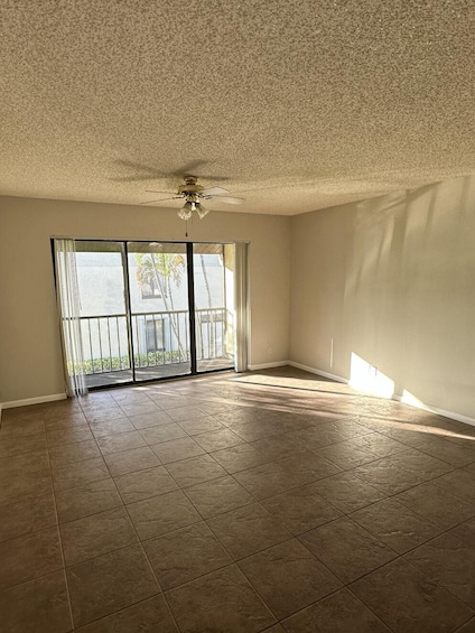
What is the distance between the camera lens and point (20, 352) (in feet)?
14.7

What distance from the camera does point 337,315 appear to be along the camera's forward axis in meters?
5.39

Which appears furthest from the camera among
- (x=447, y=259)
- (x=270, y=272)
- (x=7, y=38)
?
(x=270, y=272)

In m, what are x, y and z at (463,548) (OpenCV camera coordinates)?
(1.26, 1.30, 2.09)

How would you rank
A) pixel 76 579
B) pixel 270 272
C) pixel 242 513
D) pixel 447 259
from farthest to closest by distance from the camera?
pixel 270 272, pixel 447 259, pixel 242 513, pixel 76 579

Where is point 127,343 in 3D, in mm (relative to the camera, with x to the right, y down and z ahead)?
(-1628, 420, 5598)

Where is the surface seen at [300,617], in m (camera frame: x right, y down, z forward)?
(0.29, 1.38, 1.66)

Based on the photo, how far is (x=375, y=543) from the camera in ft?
6.97

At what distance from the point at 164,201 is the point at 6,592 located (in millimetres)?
3900

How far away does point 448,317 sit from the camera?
3.97 m

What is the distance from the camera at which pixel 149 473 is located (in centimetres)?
291

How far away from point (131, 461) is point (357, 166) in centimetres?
312

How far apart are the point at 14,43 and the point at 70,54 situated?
20cm

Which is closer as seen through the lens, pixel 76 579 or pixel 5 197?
pixel 76 579

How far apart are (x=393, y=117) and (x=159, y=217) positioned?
3.42 m

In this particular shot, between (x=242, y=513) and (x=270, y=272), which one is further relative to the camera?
(x=270, y=272)

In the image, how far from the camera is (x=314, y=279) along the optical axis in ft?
19.0

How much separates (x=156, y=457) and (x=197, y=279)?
3.29 metres

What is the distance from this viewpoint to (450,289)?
155 inches

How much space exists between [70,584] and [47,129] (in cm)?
258

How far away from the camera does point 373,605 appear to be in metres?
1.72

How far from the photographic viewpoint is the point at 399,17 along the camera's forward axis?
1455 millimetres

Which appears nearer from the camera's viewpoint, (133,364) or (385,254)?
(385,254)
